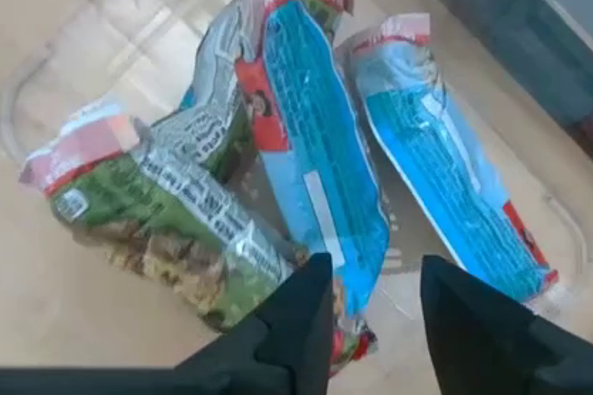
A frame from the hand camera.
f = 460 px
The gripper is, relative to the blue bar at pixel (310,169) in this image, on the right.
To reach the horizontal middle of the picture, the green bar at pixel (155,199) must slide right.
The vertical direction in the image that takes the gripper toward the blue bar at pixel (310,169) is up.
